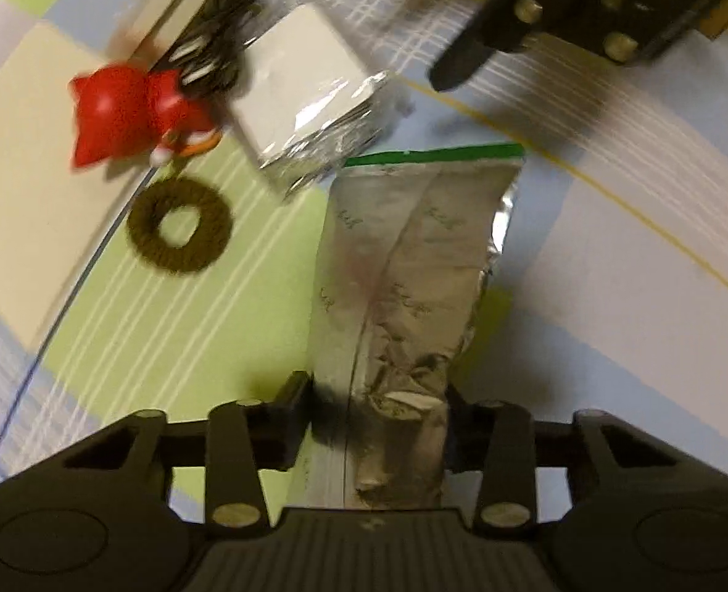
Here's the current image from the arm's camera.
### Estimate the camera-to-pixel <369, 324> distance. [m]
Approximately 0.128 m

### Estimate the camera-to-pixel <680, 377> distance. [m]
Approximately 0.175 m

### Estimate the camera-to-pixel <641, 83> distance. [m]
Approximately 0.200 m

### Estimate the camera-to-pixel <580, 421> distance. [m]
Approximately 0.085 m

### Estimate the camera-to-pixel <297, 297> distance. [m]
Approximately 0.185 m

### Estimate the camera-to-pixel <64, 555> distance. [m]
Approximately 0.044 m

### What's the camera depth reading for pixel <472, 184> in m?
Approximately 0.123 m

